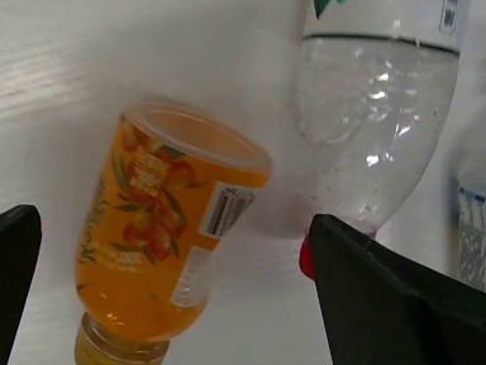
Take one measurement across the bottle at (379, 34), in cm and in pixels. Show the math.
Actual size: about 5.7 cm
Edges: (307, 20), (458, 50)
Size in the image = sqrt((458 - 307)^2 + (50 - 20)^2) = 154 px
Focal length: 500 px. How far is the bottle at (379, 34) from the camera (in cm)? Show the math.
Depth = focal length * actual size / size in the image = 500 * 5.7 / 154 = 18.5 cm
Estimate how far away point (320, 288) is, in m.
0.136
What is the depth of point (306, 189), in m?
0.245
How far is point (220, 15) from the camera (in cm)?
22.3
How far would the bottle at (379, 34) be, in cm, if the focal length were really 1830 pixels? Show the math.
Depth = focal length * actual size / size in the image = 1830 * 5.7 / 154 = 67.7 cm
